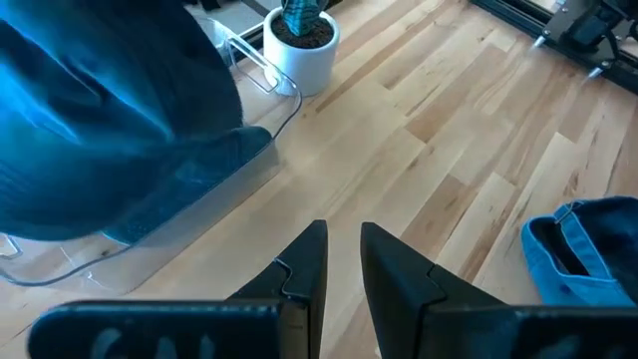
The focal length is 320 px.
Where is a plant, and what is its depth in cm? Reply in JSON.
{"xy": [302, 25], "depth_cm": 37.5}
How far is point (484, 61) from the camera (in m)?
0.541
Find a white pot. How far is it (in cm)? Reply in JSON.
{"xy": [304, 64], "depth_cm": 39.0}
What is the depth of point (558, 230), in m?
0.319
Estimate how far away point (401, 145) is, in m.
0.425
